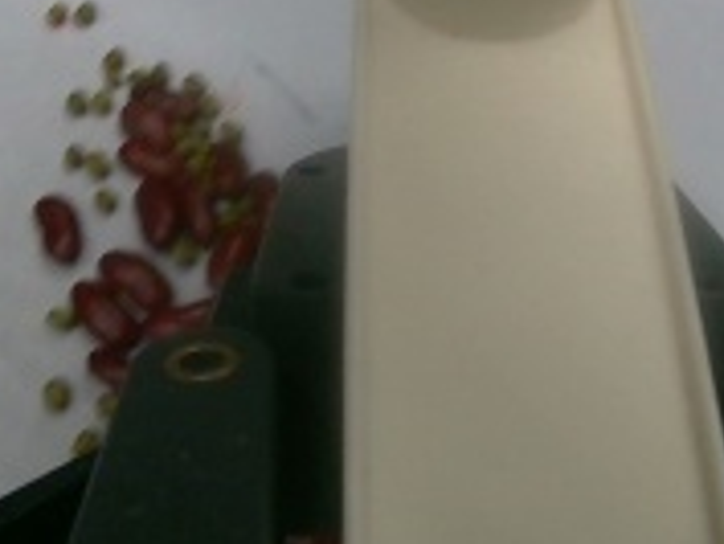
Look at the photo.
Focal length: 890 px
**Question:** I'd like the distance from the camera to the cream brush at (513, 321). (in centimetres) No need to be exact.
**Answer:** 8 centimetres

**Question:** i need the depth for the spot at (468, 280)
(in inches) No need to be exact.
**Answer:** 3 inches

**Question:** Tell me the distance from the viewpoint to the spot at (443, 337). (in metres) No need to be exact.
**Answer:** 0.08 metres

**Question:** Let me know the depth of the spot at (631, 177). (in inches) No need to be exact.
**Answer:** 3 inches

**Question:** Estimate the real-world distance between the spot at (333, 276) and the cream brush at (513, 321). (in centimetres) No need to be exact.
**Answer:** 2 centimetres

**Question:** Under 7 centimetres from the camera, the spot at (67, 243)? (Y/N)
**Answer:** N

